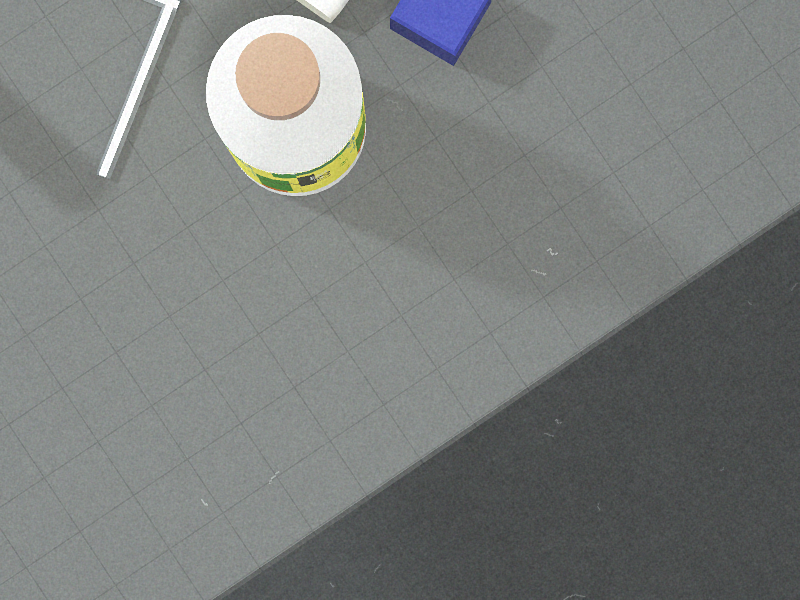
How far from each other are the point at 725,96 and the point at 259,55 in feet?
0.798

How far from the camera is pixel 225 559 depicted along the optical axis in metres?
0.984

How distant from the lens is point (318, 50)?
866 mm

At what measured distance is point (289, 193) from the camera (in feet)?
3.218

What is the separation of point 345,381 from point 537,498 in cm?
73.8

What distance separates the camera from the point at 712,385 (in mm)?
1710

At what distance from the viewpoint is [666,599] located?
170.3 centimetres

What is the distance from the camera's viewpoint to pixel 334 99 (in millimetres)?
868

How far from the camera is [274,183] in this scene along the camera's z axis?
0.943 meters

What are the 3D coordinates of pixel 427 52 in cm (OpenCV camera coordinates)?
(1.2, -10.5, 99.4)

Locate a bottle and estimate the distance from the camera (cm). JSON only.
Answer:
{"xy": [288, 104], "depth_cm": 83.7}

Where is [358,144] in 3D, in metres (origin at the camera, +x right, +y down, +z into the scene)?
(-0.017, -0.063, 0.953)

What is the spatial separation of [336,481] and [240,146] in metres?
0.174

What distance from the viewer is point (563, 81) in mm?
993

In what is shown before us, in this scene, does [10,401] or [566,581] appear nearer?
[10,401]

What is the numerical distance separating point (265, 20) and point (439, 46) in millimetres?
105

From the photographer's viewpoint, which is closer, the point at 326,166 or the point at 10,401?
the point at 326,166

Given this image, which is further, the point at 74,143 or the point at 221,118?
the point at 74,143
